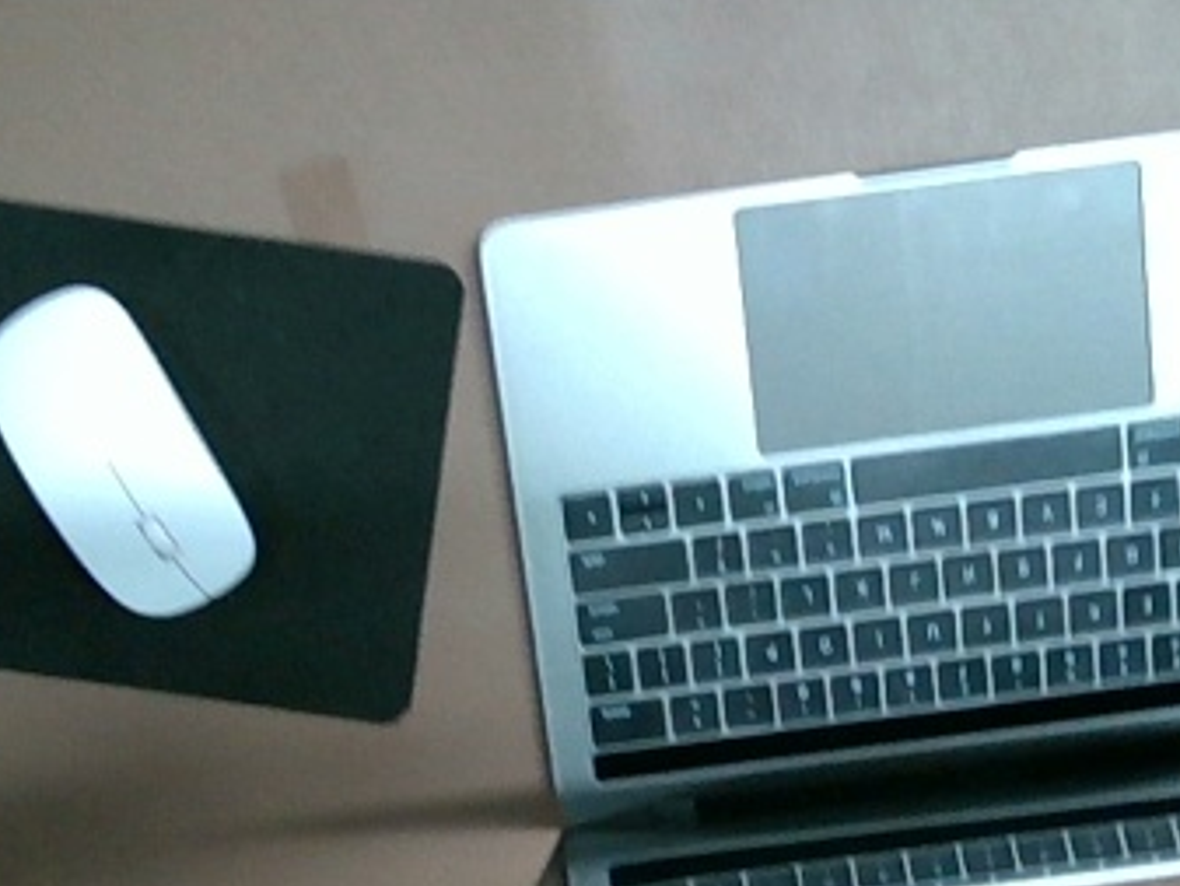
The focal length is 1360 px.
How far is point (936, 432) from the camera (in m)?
0.459
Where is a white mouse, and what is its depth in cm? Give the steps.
Location: (110, 450)
Opposite edges: (24, 305), (200, 607)
Apparent size = sqrt((200 - 24)^2 + (607 - 305)^2) = 350 px
Actual size: about 11.4 cm
Depth = focal length * actual size / apparent size = 1360 * 11.4 / 350 = 44.3 cm
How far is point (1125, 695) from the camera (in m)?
0.475
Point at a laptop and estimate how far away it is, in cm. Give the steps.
Location: (996, 460)
Opposite edges: (932, 171), (1011, 758)
Apparent size = sqrt((1011 - 932)^2 + (758 - 171)^2) = 592 px
Actual size: about 20.4 cm
Depth = focal length * actual size / apparent size = 1360 * 20.4 / 592 = 46.9 cm
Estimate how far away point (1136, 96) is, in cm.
44.7
